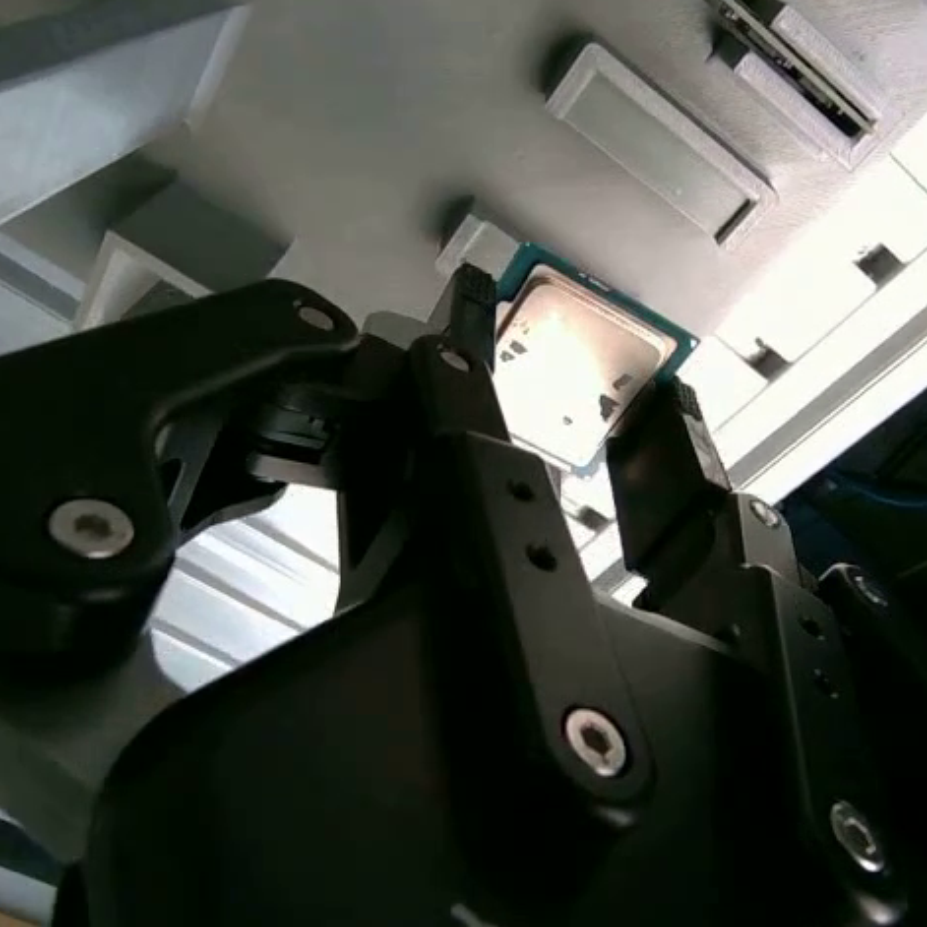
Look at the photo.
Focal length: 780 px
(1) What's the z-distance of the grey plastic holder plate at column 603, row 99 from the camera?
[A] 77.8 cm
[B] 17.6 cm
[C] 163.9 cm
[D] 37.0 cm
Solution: B
